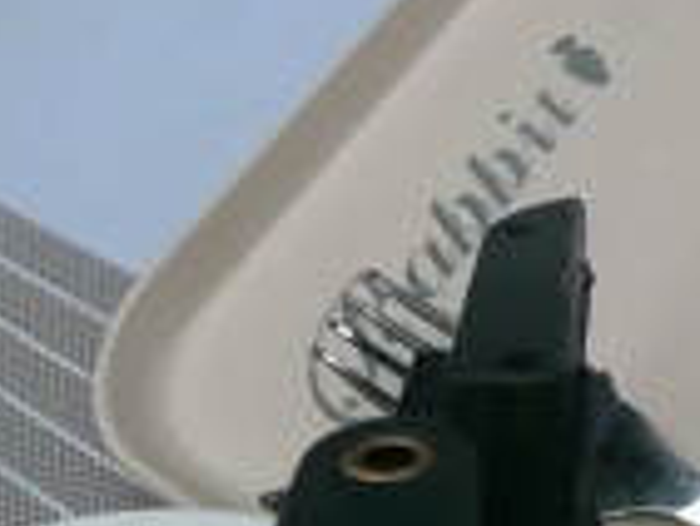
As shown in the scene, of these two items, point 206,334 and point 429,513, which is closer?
point 429,513

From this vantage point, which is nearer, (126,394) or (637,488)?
(637,488)

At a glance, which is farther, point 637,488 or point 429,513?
point 637,488

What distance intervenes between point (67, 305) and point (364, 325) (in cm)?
8.4

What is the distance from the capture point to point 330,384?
0.218 m

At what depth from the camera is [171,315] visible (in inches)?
9.61

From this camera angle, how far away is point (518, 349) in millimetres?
88

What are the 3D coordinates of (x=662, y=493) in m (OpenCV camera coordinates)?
(0.050, 0.038, 0.168)

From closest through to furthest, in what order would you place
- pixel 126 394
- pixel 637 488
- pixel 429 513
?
pixel 429 513 < pixel 637 488 < pixel 126 394

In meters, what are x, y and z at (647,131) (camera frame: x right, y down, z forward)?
(0.062, -0.028, 0.219)

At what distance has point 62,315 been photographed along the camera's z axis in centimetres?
27.3

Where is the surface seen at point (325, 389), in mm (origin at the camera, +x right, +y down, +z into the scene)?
(-4, 25, 218)

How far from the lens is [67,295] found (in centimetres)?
27.6

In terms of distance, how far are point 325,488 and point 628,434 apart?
0.112m

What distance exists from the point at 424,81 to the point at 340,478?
0.629 feet

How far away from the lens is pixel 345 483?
0.253 ft

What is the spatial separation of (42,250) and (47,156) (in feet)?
0.115

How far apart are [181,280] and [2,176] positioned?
0.095 meters

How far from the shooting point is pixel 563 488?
85 millimetres

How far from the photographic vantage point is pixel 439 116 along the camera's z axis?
0.250 meters

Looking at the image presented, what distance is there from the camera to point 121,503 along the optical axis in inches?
8.97

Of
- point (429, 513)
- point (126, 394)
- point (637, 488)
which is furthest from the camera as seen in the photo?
point (126, 394)

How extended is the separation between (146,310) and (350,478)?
17.0 centimetres
